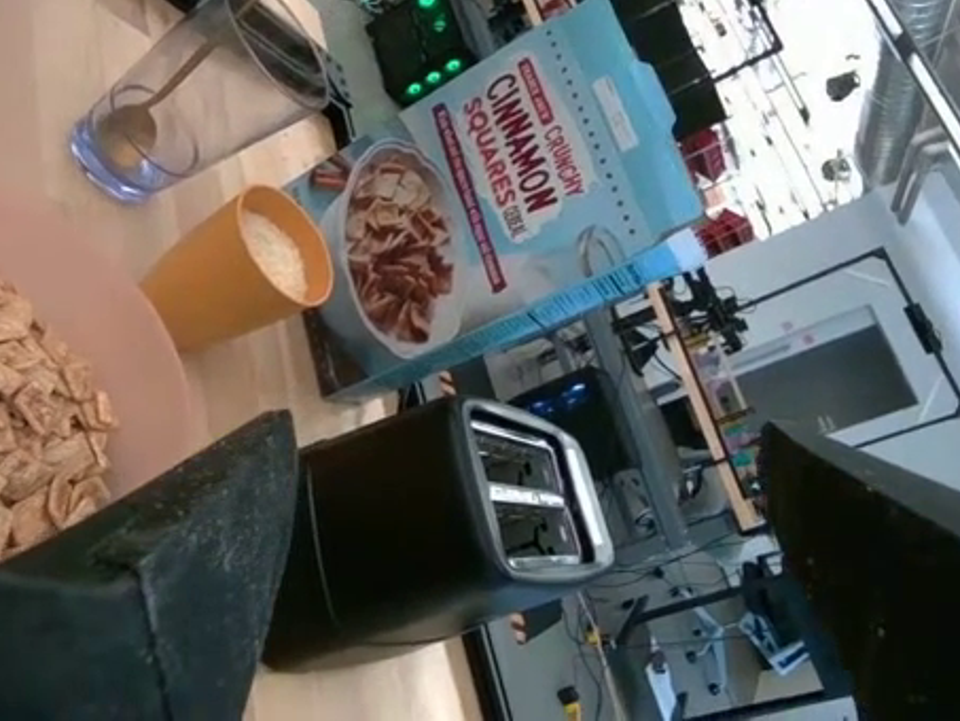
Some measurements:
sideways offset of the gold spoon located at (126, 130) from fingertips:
Left by 23 centimeters.
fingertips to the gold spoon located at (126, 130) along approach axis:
33 centimeters.
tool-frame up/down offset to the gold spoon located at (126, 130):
Up by 3 centimeters.
